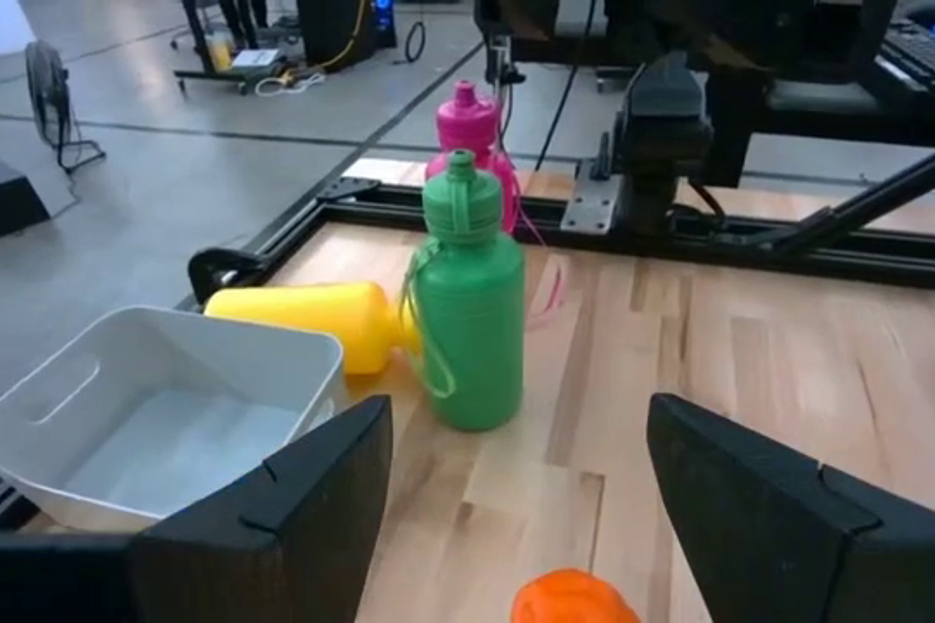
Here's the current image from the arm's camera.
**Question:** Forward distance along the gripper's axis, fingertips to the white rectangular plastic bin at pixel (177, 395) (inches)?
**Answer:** Something like 11.7 in.

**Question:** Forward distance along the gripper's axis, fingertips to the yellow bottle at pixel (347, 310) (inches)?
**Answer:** Something like 12.0 in.

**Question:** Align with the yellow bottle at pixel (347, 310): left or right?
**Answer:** Left, judging by the image.

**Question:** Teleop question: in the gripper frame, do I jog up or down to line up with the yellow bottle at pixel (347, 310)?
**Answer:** You'd move down.

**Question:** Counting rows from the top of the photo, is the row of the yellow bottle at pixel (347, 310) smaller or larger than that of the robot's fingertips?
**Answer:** The row number is smaller for the yellow bottle at pixel (347, 310).

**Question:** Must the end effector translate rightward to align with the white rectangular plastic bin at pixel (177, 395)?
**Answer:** no

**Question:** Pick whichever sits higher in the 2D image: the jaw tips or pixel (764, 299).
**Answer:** In the 2D image, pixel (764, 299) appears higher than the jaw tips.

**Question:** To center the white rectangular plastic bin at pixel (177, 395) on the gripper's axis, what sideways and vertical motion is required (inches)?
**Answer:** It's 9.6 in left and 6.0 in down.

